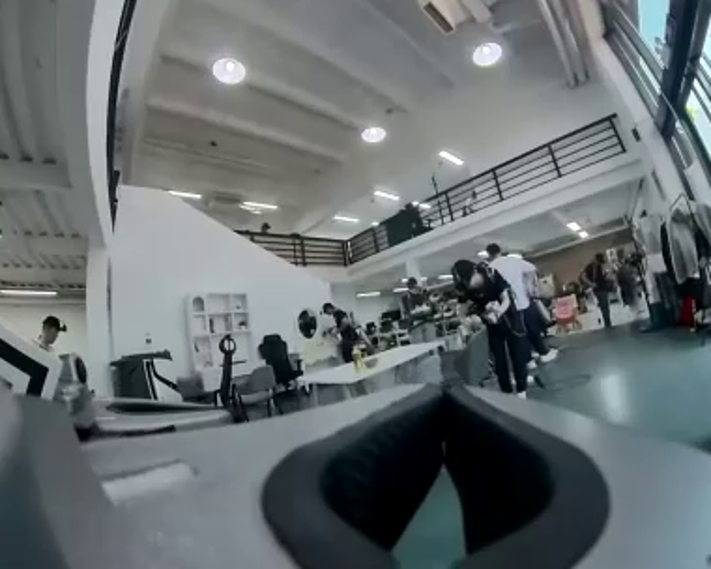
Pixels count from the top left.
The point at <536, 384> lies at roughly 2.48m from the camera.
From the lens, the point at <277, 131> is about 6.58m away.
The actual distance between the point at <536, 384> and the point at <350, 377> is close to 2.02m.
